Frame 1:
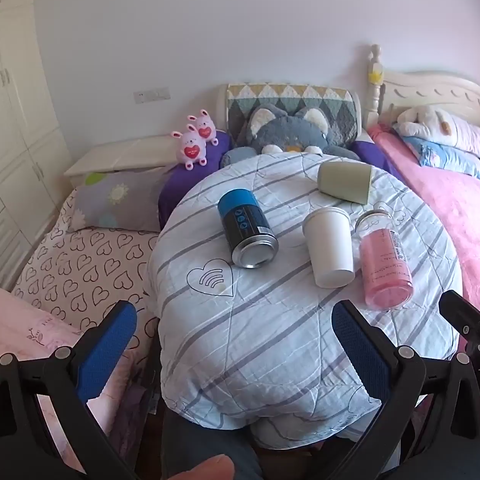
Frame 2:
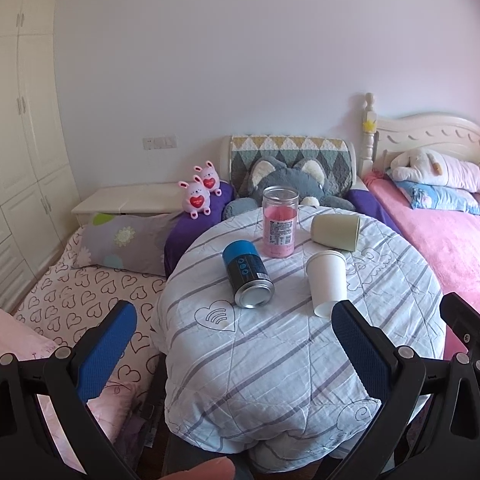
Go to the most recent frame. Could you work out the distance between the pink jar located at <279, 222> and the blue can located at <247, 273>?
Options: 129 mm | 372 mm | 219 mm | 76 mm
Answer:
129 mm
